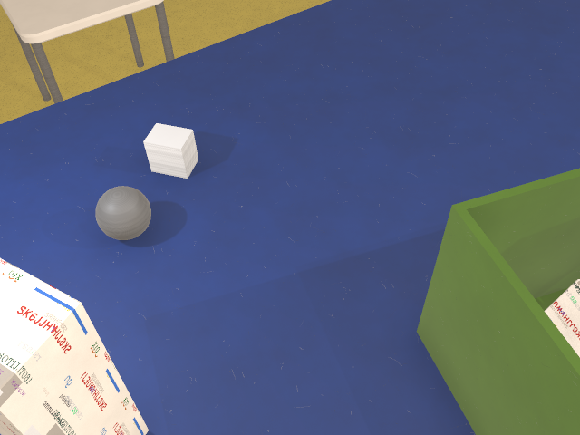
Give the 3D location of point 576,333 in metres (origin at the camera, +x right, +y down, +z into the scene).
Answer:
(0.196, 0.079, 0.401)

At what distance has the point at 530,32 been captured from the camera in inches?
33.66

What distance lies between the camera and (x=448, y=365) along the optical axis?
1.583 feet

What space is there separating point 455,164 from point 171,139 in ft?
1.074

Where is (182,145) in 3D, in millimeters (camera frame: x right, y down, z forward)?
(-120, -80, 637)

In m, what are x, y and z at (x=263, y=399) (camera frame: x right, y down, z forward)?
(-0.023, 0.155, 0.489)

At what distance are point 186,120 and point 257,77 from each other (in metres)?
0.128

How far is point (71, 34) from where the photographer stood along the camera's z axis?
2.431 meters

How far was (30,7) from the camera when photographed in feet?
5.466

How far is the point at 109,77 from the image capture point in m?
2.214

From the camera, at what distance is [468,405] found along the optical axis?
466mm

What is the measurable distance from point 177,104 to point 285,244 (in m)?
0.281

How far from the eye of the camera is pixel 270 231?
0.612m

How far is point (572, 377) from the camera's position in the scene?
32.4cm

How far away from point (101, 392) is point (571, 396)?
0.291 m

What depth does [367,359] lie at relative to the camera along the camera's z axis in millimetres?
512

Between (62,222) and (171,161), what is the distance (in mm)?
137
